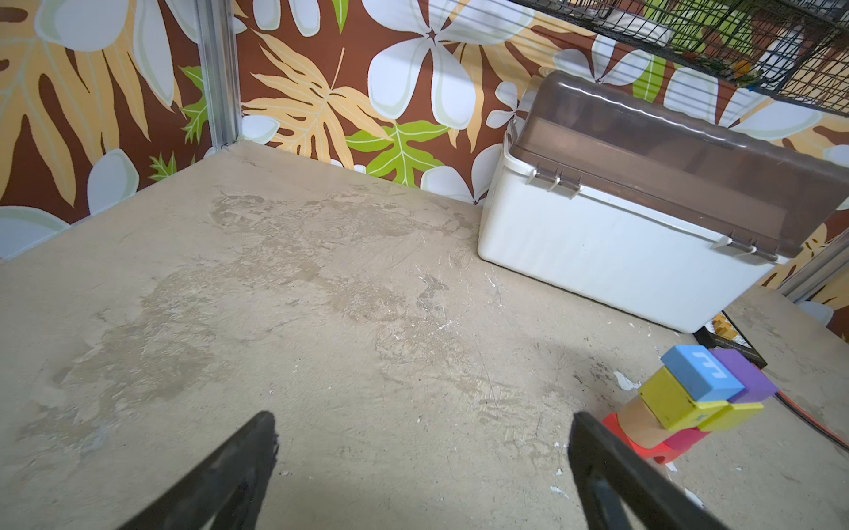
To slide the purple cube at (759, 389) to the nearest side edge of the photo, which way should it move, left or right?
right
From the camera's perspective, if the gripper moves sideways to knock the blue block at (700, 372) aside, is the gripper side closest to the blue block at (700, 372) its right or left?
right
